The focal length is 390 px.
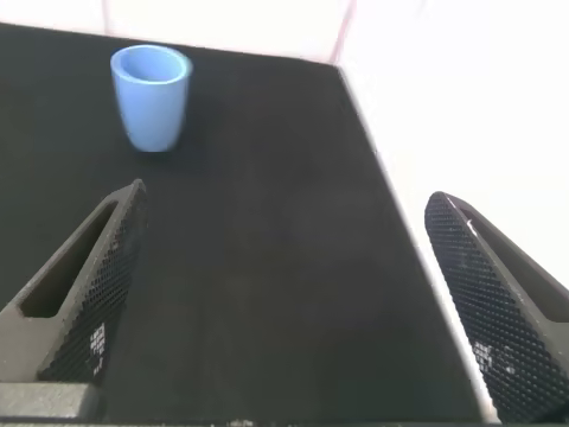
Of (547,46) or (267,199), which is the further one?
(267,199)

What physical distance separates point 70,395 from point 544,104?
0.392 m

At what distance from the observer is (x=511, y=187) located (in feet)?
1.192

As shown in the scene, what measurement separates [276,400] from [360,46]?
0.547 m

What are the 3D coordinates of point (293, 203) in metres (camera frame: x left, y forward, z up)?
(-0.010, 0.457, 0.012)

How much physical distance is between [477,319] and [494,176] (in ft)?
1.072

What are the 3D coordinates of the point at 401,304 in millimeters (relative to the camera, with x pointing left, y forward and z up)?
(-118, 397, -92)

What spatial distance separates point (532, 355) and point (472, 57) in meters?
0.408

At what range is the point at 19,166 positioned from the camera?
1.306 ft

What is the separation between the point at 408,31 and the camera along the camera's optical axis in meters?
0.514

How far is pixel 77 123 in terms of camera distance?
0.463m

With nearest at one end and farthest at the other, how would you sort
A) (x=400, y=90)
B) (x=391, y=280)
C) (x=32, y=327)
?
1. (x=32, y=327)
2. (x=391, y=280)
3. (x=400, y=90)

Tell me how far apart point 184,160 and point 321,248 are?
7.71 inches

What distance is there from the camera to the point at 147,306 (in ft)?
1.084

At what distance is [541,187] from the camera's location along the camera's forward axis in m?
0.336

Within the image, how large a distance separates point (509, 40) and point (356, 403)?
35.4cm

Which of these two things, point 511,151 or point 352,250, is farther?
point 352,250

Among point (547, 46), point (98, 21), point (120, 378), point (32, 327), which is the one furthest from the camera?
point (98, 21)

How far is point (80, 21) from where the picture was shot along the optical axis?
61.2 cm

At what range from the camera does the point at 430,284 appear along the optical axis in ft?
1.386

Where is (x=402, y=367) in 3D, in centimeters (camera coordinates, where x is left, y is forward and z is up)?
(-10.6, 35.2, -13.9)

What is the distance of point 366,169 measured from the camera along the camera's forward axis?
20.98 inches

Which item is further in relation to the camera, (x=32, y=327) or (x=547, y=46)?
(x=547, y=46)
